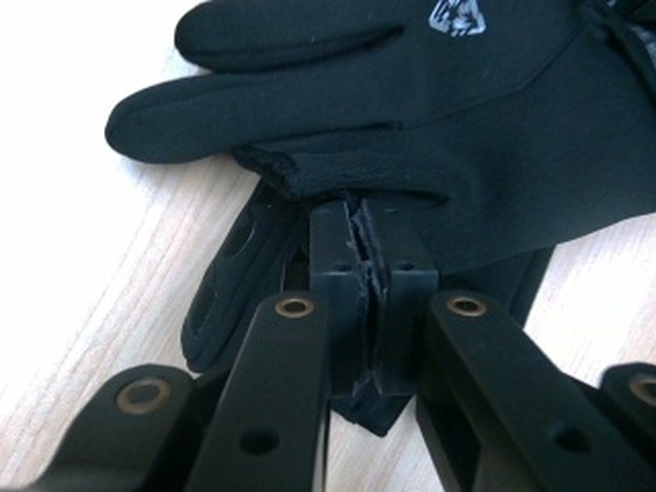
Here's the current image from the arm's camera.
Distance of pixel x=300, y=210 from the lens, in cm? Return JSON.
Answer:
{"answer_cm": 12.2}
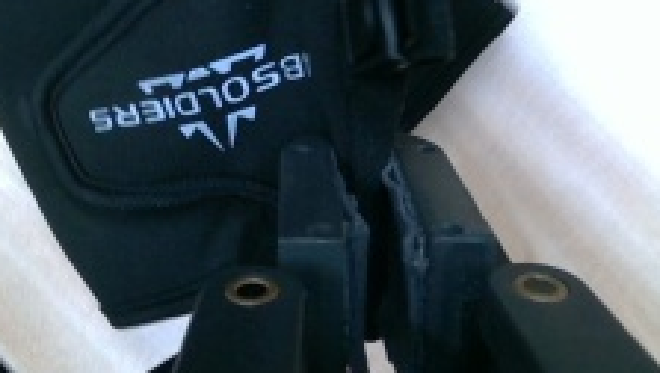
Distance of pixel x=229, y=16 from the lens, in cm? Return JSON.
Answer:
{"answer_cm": 9.3}
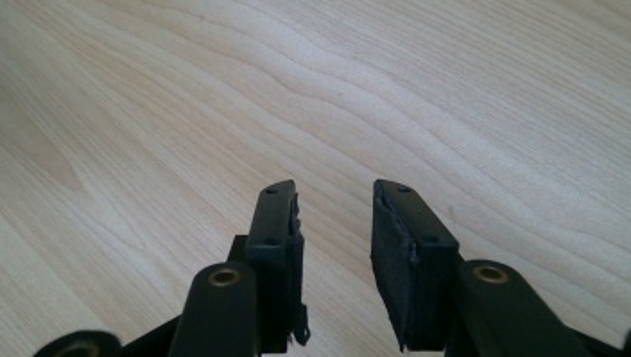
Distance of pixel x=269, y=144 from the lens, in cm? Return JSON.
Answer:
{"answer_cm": 19.1}
